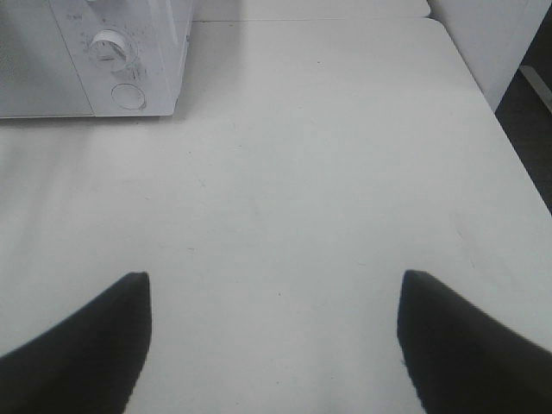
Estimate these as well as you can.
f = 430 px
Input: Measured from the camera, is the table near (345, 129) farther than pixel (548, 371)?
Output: Yes.
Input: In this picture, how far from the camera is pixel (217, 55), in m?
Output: 0.627
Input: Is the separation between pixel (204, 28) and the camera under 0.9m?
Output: Yes.
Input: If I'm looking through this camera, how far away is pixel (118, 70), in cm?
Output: 44.6
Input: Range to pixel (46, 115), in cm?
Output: 50.9
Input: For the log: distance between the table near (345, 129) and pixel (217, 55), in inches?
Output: 9.1
